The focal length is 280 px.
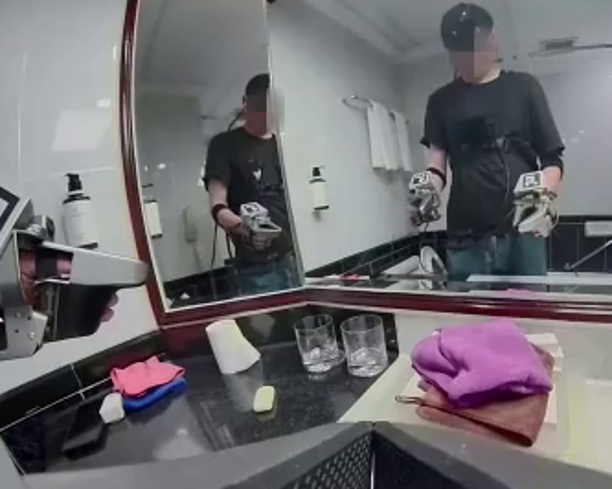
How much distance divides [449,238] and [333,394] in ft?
2.619

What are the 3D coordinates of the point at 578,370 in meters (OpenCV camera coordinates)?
(0.390, 0.180, 0.252)

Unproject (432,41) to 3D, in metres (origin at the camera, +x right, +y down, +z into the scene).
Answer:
(0.767, -1.410, 1.546)

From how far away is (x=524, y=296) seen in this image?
12.49 inches

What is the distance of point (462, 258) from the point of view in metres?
0.938

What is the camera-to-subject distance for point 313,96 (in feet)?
3.753

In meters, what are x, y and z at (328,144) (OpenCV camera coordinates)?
(0.084, -0.436, 1.190)

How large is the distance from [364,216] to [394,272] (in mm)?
376

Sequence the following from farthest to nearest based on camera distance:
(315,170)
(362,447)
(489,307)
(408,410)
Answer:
(315,170) > (489,307) > (408,410) > (362,447)

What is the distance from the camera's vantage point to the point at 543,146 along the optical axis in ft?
2.308

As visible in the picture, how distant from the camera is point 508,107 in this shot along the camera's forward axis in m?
0.738

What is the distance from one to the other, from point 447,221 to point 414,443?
1.034 meters

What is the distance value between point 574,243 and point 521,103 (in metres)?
1.755

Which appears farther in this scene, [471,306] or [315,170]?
[315,170]

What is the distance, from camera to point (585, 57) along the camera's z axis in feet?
3.866

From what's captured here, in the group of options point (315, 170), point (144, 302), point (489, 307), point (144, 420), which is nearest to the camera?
point (489, 307)

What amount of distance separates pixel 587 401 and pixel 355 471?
396mm

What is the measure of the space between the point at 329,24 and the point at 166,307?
145.0 centimetres

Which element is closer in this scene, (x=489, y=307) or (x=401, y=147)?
(x=489, y=307)

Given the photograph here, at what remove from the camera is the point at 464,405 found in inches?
9.17

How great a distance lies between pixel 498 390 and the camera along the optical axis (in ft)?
0.695

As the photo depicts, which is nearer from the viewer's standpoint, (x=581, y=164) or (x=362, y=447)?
(x=362, y=447)

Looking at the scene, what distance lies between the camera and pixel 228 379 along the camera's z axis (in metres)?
0.544
